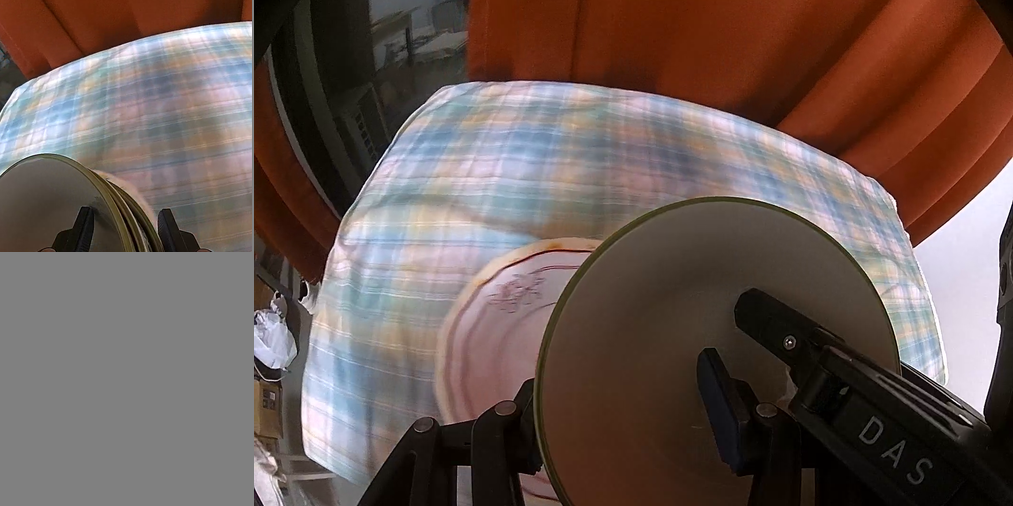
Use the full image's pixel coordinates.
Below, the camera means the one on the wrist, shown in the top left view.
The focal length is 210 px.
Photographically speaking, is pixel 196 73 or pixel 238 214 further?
pixel 196 73

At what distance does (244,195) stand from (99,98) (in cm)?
30.1

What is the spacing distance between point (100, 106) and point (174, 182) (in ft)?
0.659

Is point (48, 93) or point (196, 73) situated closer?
point (196, 73)

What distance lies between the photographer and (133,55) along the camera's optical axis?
461 millimetres

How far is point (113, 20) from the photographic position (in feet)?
1.500

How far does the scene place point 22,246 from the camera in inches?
4.49

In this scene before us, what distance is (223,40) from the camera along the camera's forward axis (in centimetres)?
41.3

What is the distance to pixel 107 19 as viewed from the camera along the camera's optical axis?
0.452 metres

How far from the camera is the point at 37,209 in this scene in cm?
11.4

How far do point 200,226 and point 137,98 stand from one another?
0.237 m

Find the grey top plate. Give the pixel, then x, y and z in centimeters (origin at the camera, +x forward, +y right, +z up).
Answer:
(34, 221), at (11.4, -5.8, -5.8)

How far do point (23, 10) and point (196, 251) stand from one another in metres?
0.527

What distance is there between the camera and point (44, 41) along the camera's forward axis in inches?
18.64

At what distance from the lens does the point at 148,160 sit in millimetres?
289

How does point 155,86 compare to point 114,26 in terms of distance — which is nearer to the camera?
point 155,86

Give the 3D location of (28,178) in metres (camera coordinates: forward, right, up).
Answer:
(0.109, -0.056, -0.028)

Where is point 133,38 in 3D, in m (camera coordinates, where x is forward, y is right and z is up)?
(0.506, 0.019, 0.223)
